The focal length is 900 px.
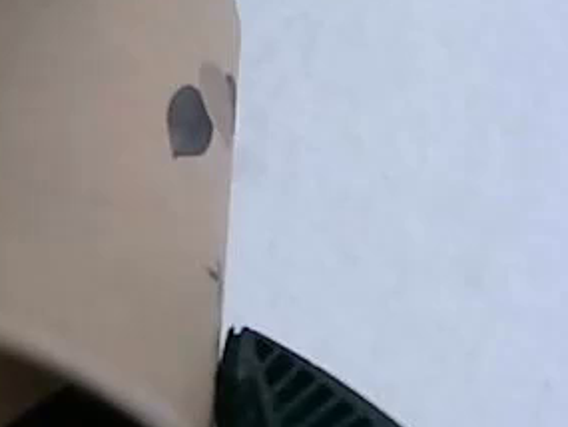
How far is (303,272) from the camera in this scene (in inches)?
8.59

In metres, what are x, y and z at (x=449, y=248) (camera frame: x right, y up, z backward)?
(0.043, -0.009, -0.236)

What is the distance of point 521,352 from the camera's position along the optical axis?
0.813 ft

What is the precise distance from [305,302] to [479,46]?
0.268 ft

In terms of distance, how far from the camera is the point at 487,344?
0.243 metres

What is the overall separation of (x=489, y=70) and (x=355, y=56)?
40mm

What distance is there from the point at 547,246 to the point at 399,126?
0.058 metres

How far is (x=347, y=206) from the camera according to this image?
222mm

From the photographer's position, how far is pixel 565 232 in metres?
0.252

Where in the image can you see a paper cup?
[4,234]

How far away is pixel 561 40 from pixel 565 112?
0.064 feet

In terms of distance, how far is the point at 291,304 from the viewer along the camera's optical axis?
0.713 ft

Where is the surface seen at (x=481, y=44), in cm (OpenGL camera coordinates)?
(5.2, 4.4, -23.7)

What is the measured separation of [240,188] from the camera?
0.209 metres

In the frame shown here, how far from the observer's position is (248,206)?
0.691 ft
